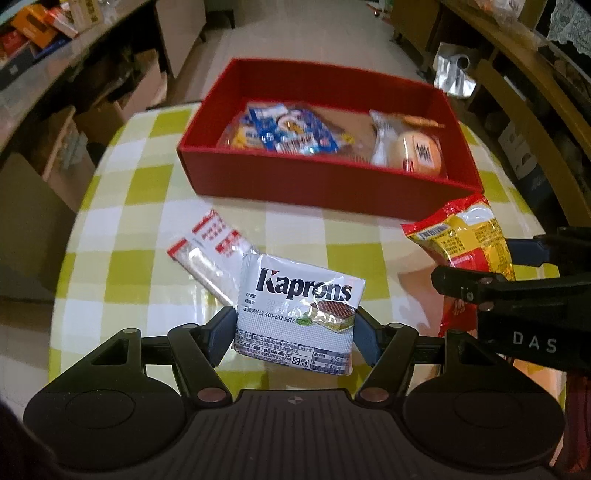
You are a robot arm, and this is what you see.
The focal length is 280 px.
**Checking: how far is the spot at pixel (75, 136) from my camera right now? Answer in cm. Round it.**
Approximately 32 centimeters

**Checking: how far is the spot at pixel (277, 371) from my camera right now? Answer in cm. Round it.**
Approximately 21 centimeters

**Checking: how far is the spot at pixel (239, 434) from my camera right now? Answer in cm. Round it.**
Approximately 5 centimeters

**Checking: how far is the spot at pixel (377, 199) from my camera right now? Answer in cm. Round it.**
Approximately 24 centimeters

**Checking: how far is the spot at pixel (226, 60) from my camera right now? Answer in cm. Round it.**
Approximately 87 centimeters

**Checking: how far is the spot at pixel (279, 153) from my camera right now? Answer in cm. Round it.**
Approximately 21 centimeters

